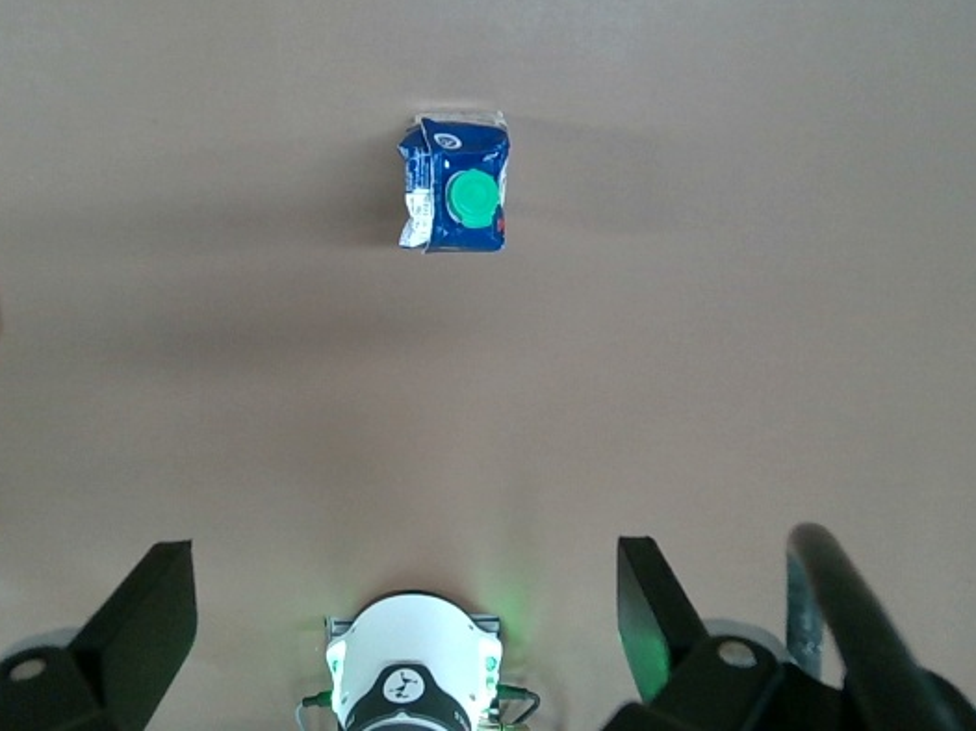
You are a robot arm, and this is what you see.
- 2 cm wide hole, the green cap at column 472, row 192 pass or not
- nope
